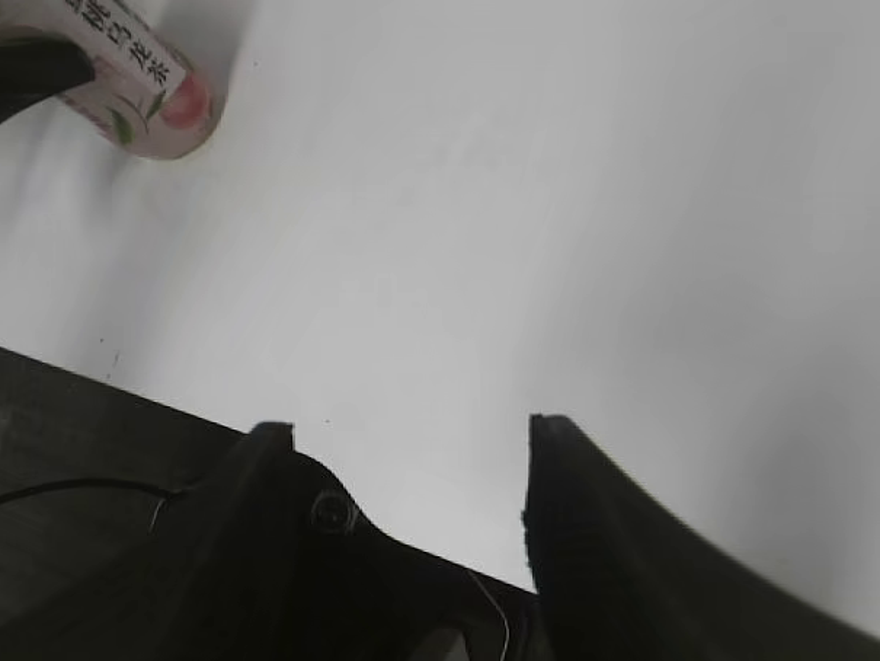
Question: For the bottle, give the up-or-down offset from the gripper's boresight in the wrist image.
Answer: 34 mm up

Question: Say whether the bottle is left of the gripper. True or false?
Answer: true

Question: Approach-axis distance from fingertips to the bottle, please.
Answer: 274 mm

